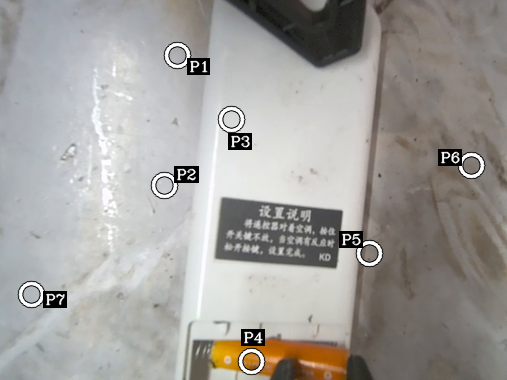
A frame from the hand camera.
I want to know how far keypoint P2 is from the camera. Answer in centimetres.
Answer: 11.6cm
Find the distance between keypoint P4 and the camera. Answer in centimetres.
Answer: 9.6cm
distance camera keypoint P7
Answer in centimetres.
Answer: 11.6cm
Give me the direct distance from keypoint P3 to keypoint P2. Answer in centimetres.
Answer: 3.4cm
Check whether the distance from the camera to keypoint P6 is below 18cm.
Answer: yes
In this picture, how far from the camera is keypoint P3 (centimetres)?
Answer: 9.7cm
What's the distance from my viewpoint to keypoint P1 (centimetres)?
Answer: 11.6cm
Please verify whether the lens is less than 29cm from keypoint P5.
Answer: yes
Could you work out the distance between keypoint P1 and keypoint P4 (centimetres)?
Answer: 9.5cm
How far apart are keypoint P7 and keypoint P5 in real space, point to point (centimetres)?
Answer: 11.0cm
